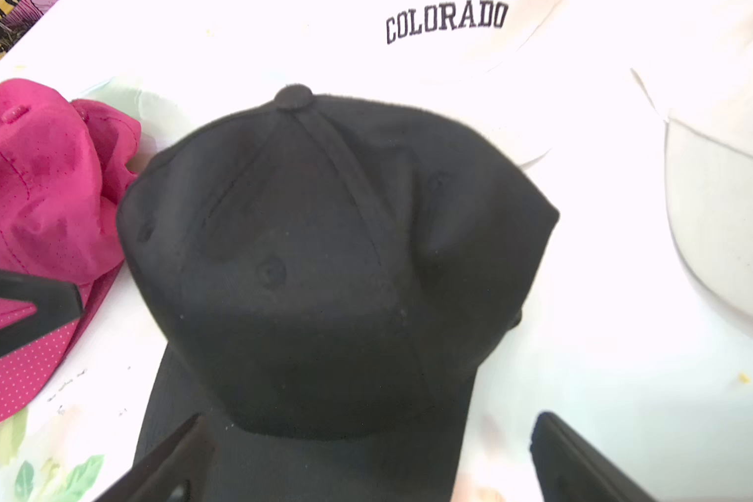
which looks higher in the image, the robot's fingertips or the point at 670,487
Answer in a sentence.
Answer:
In the image, the robot's fingertips appear higher than the point at 670,487.
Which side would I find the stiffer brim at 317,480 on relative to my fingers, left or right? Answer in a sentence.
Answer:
Relative to my fingers, the stiffer brim at 317,480 is on my left.
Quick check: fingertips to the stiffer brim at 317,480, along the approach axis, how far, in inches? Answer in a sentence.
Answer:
Looking down the gripper's axis, the fingertips are behind the stiffer brim at 317,480 by 1.2 inches.
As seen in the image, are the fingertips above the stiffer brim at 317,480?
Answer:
Yes.
